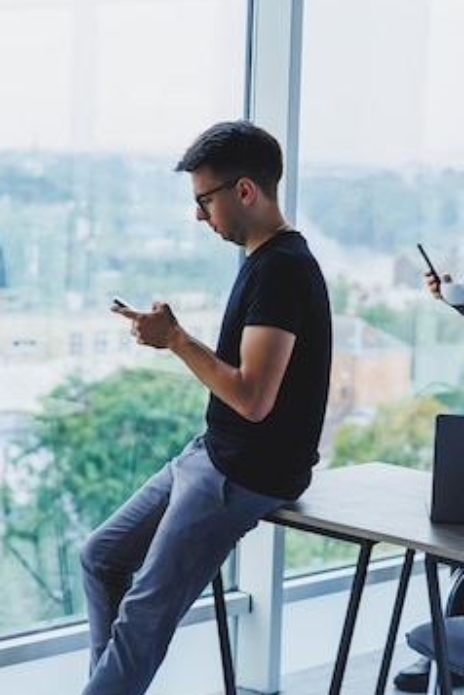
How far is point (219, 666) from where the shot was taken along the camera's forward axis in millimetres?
5144

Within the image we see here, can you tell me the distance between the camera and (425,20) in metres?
5.65

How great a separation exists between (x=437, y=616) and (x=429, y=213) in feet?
8.02

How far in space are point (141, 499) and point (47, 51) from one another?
4.41ft

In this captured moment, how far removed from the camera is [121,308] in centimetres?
376

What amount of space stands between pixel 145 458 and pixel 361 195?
126 centimetres

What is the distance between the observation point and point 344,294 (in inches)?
216

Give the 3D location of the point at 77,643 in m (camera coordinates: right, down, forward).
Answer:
(-0.46, 0.87, 4.69)

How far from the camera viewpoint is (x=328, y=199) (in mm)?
5387

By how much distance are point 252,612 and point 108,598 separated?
3.73 feet

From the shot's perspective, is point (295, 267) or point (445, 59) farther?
point (445, 59)

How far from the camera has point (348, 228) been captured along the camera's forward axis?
215 inches

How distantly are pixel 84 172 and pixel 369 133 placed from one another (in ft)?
4.13

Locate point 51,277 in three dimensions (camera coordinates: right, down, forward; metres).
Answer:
(-0.53, -0.20, 4.62)

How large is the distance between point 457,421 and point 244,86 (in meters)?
1.82

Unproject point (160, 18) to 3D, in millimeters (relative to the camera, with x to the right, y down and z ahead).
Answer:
(-217, -1004, 4807)

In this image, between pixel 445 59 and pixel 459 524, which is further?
pixel 445 59

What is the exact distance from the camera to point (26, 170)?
4.51 m

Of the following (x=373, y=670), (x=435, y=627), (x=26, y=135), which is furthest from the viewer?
(x=373, y=670)

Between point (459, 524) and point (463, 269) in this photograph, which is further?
point (463, 269)

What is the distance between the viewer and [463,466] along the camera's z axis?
12.1 feet

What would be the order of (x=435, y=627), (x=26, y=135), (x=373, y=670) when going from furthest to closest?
(x=373, y=670) → (x=26, y=135) → (x=435, y=627)

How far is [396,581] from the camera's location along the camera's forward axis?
225 inches
